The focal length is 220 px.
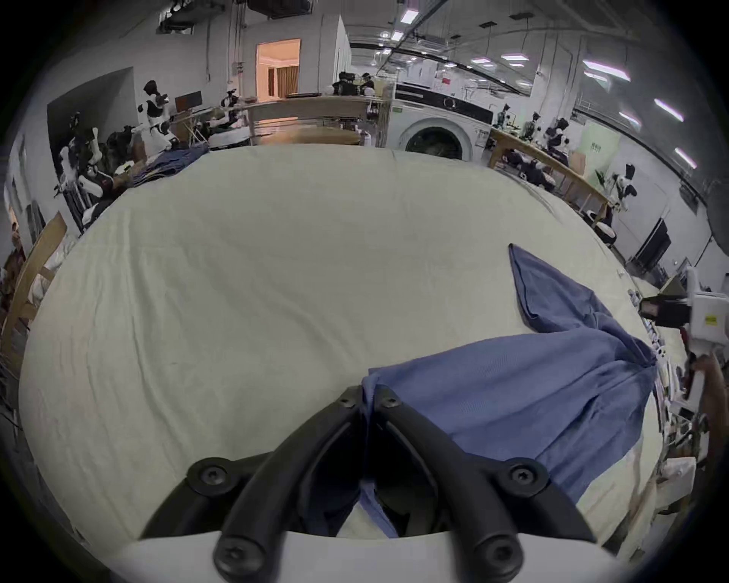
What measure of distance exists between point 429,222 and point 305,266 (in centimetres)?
21.7

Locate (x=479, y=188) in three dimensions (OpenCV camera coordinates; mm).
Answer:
(317, -287, 502)

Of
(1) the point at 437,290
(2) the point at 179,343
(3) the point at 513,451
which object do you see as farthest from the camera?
(1) the point at 437,290

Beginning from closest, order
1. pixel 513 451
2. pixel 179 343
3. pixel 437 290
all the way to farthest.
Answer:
1. pixel 513 451
2. pixel 179 343
3. pixel 437 290

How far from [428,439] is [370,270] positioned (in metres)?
0.198

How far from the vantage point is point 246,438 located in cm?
12.7

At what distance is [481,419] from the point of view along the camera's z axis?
14.0cm

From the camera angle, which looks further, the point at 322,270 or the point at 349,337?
the point at 322,270

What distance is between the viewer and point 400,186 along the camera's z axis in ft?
1.388

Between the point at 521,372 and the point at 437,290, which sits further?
the point at 437,290

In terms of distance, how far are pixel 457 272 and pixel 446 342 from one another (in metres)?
0.109

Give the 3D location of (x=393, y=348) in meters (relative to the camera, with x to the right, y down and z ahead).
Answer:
(0.026, 0.052, 0.192)

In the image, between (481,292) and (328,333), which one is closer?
(328,333)

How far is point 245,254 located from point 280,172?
0.957 feet

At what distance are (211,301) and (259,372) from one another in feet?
0.336

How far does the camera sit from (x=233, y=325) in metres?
0.186

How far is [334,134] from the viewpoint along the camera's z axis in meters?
1.313

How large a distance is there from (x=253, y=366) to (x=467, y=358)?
0.185m

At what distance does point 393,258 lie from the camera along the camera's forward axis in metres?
0.269

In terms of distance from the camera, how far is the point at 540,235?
1.281ft

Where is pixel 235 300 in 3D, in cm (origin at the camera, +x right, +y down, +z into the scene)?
(-13.7, 0.9, 20.3)

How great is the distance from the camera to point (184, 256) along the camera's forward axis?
0.763ft

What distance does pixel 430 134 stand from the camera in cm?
96.3
